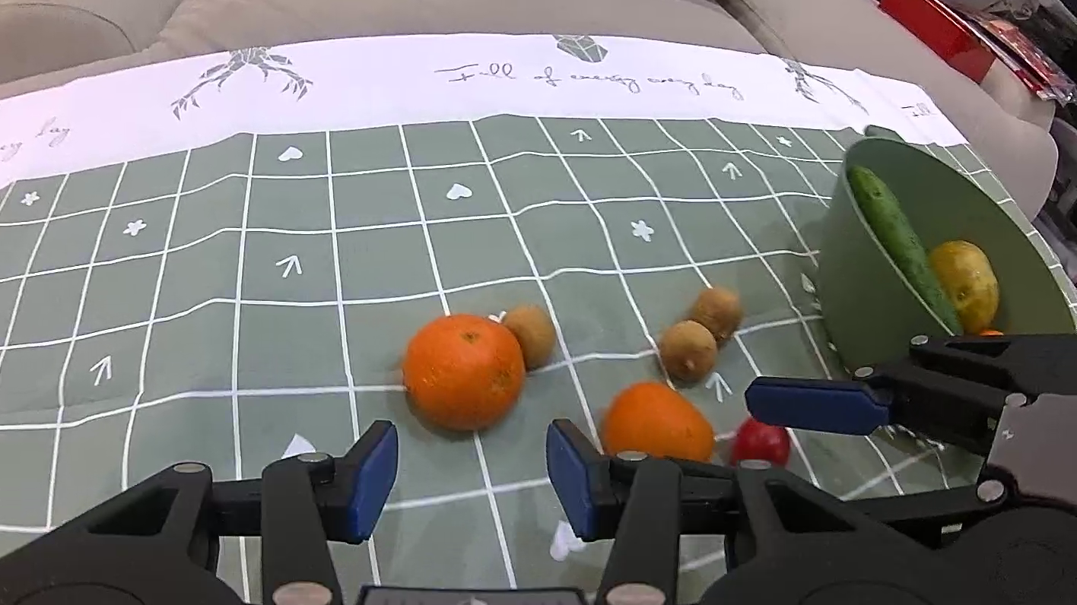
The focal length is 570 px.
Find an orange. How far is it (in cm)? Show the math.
Position in the image: (462, 368)
Endpoints: (402, 372), (524, 372)
Apparent size = 524 - 402 = 122 px
True size ≈ 4.6 cm
Depth = focal length · true size / apparent size = 570 · 4.6 / 122 = 21.5 cm
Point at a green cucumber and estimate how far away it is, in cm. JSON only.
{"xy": [876, 200], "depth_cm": 25.2}
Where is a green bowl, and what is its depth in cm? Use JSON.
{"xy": [872, 309], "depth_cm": 21.2}
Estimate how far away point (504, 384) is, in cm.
20.9
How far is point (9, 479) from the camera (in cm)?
17.6
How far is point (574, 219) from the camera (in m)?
0.307
